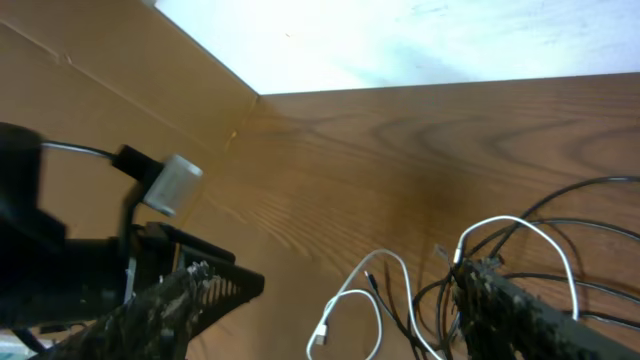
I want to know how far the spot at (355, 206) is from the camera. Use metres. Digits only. 0.531
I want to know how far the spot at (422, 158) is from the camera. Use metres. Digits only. 0.492
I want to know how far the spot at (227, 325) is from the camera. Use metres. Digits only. 0.592
